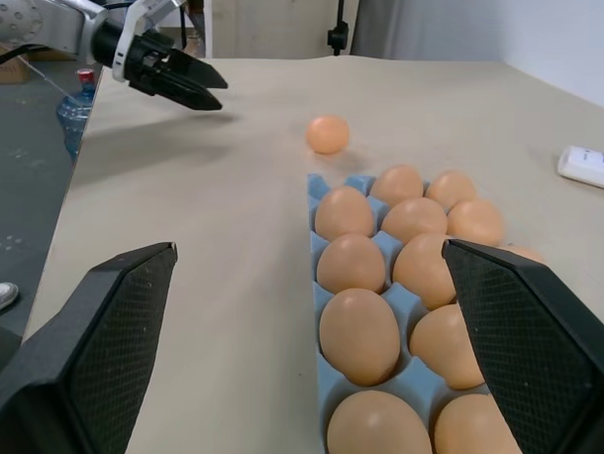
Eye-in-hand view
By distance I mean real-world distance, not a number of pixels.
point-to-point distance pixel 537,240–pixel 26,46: 52.4 centimetres.
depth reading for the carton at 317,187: 33.1 centimetres.
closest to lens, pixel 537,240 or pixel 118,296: Pixel 118,296.
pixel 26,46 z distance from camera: 37.9 centimetres.
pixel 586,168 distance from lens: 44.6 centimetres.
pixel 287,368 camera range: 22.4 centimetres.
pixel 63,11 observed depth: 37.0 centimetres.
